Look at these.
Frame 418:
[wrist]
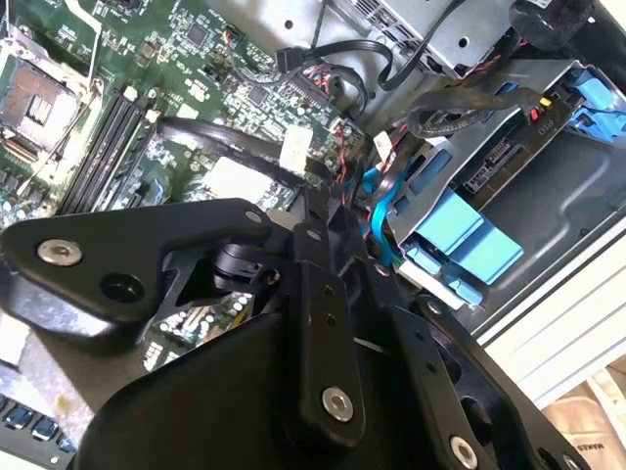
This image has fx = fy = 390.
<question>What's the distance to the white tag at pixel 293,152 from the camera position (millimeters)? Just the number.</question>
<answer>185</answer>
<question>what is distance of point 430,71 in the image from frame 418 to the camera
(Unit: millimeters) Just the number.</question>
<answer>282</answer>
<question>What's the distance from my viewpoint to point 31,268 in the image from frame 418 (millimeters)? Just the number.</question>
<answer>63</answer>
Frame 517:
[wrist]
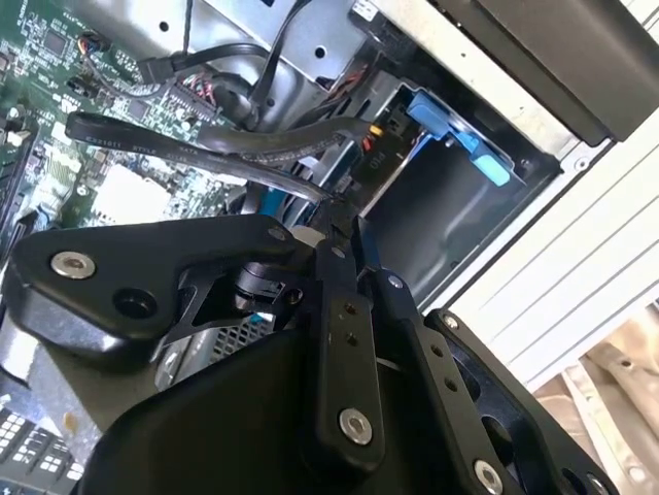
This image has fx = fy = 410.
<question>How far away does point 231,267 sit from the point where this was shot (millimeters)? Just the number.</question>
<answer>97</answer>
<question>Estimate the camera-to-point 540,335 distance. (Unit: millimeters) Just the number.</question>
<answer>407</answer>
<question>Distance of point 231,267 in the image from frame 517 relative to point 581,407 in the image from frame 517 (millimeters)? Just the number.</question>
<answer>671</answer>
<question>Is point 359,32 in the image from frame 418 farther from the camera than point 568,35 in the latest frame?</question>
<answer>yes</answer>
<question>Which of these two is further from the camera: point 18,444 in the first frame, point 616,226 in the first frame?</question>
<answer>point 18,444 in the first frame</answer>
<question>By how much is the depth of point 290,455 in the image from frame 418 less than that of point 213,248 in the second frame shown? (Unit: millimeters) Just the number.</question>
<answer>30</answer>
